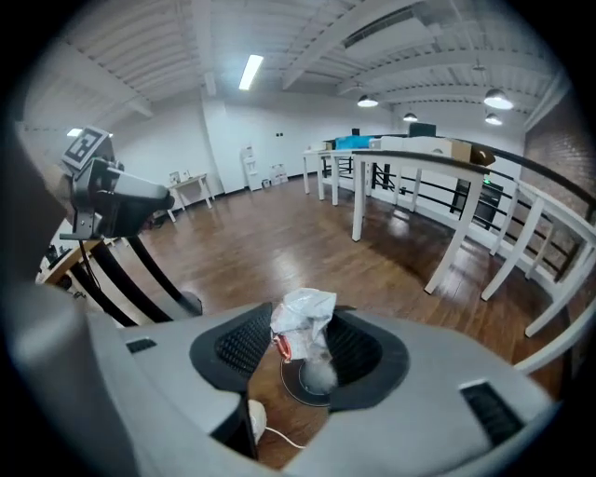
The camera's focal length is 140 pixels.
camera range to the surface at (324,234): 1.35 meters
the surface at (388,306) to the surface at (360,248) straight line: 0.53 meters
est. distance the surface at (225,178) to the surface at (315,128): 3.03 meters
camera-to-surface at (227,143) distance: 2.85 meters
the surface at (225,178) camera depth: 3.21 meters
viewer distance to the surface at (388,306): 0.66 meters
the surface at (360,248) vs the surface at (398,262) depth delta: 0.19 meters
